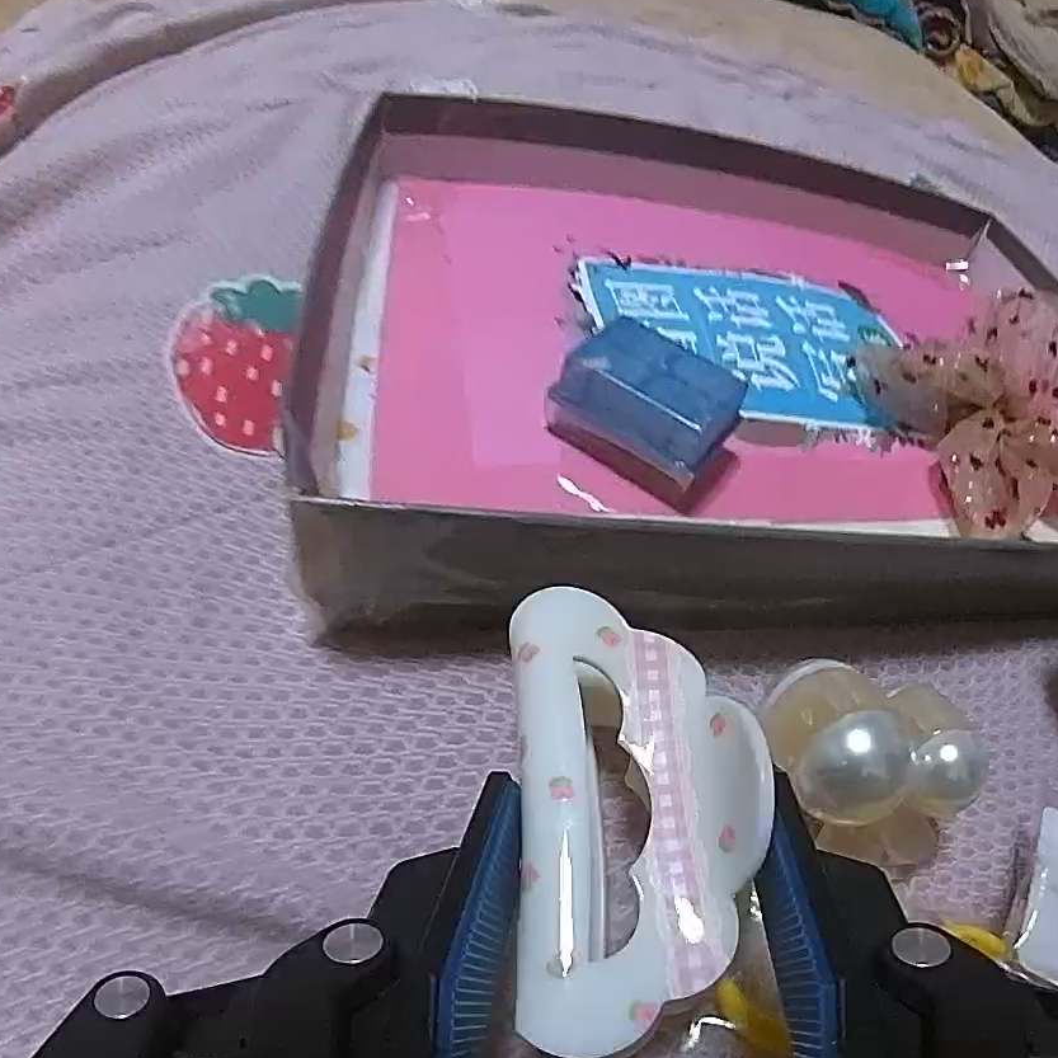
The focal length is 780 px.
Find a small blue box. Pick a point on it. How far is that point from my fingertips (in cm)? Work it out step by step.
Where the fingertips would meet: pixel (629, 814), depth: about 13.1 cm
Small blue box: pixel (644, 405), depth: about 18.5 cm
Forward = object depth - fingertip depth = 18.5 - 13.1 = 5.4 cm
Right of the fingertips: about 0.3 cm
Down from the fingertips: about -8.4 cm
Total distance = sqrt(forward^2 + right^2 + down^2) = sqrt(5.4^2 + 0.3^2 + (-8.4)^2) = 10.0 cm
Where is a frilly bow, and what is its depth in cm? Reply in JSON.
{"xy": [990, 394], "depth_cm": 23.2}
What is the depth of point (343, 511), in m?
0.127
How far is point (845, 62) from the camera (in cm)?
66.3
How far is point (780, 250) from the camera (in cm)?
30.7
